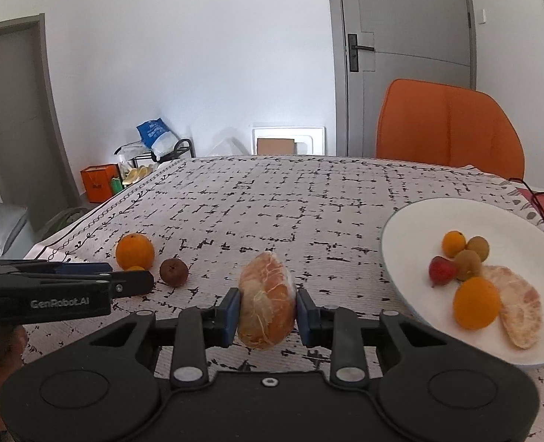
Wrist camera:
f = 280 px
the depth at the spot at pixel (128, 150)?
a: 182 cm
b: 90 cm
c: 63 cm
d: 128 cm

a

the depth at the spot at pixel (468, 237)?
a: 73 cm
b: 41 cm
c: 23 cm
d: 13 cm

c

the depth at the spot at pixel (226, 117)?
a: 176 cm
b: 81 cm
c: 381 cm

a

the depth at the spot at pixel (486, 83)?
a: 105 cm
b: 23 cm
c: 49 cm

a

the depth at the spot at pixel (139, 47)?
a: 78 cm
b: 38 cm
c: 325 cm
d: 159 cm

d

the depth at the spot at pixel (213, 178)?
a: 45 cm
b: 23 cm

a

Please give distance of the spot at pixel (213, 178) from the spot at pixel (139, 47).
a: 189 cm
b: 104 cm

a

